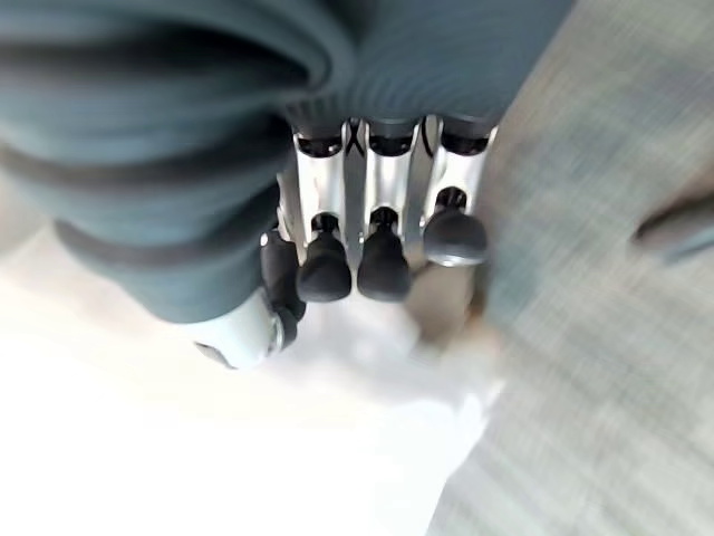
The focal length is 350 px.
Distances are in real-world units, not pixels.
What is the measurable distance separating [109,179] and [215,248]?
0.062ft

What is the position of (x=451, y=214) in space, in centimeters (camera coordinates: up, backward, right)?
(2.3, -11.6, 3.7)

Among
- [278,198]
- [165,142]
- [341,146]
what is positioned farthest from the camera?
[341,146]

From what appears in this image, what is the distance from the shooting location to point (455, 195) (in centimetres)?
11.5

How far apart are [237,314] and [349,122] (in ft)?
0.199

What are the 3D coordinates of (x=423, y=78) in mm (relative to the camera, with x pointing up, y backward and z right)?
(41, -71, 17)

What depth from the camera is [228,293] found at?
7.4cm

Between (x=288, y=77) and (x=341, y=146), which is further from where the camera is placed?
(x=341, y=146)

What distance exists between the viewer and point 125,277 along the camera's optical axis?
64 mm

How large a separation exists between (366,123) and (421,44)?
3.5cm

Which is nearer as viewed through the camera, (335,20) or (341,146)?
(335,20)

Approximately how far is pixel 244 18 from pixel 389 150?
67 mm

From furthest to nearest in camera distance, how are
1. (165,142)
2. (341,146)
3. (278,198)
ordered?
1. (341,146)
2. (278,198)
3. (165,142)

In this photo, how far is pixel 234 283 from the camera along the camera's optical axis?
7.3 cm

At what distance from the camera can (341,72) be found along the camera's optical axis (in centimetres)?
6.1

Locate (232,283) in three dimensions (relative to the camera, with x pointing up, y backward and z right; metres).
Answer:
(0.000, -0.072, -0.022)

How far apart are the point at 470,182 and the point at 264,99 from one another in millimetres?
81

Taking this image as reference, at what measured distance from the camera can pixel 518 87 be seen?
0.086m

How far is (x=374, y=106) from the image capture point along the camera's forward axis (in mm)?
76

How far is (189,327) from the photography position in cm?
7.9

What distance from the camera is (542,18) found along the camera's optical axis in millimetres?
66

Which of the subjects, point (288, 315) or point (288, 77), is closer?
point (288, 77)

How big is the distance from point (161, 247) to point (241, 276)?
0.018m
